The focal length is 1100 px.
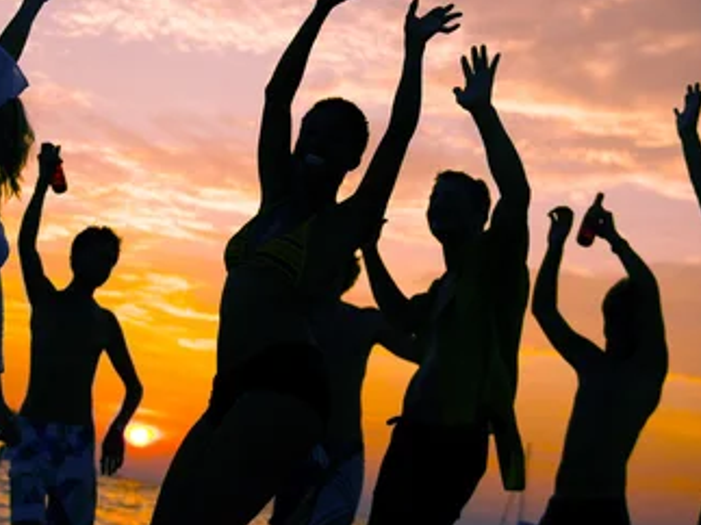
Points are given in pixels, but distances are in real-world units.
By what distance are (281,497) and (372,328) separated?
1.30 metres

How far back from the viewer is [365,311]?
7.64m

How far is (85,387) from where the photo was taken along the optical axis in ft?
26.5

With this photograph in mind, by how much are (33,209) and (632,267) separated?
13.1 ft

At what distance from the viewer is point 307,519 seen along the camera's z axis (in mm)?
7140

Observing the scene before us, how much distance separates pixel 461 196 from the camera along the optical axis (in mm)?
5320

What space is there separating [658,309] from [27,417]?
4.53m

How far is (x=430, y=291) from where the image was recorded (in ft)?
18.8

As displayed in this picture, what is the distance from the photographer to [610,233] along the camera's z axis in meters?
6.35

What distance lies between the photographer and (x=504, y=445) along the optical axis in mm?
5024

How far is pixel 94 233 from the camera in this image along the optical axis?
809 cm

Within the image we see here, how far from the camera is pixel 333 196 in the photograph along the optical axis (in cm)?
388

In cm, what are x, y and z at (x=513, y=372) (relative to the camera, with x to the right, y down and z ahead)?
(73, 49, 505)

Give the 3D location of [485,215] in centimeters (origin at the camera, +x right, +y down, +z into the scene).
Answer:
(66, -23, 553)

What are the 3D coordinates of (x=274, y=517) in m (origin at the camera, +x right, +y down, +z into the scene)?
(-0.50, 1.68, 7.28)

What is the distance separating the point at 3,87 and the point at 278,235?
142 cm

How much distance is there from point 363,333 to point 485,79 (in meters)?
3.12

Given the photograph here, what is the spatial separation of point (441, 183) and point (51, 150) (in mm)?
2556
